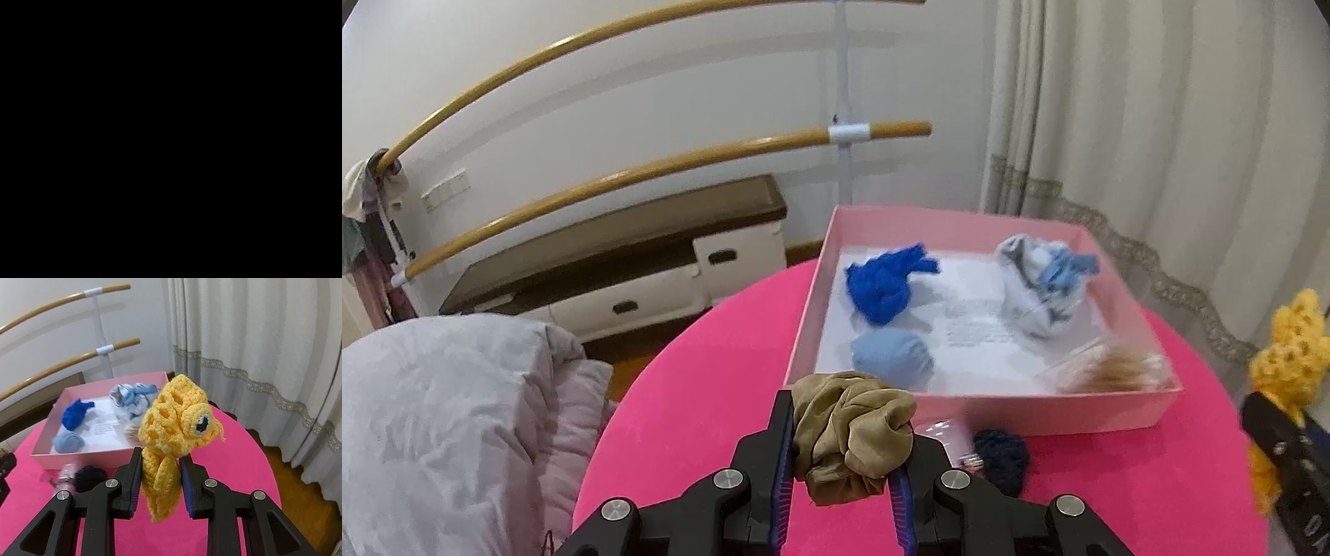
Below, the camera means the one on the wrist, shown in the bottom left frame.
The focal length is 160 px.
1. Depth reading at the small pink packet seen at [66, 475]?
0.175 m from the camera.
2. the pink box seen at [77, 459] further than 0.097 m from cam
Yes.
3. The pink table seen at [254, 470] closer than 0.3 m to the lens?
Yes.
4. Work out how far the yellow crochet fish seen at [177, 423] is from the camera's viewpoint.
Somewhere near 0.092 m.
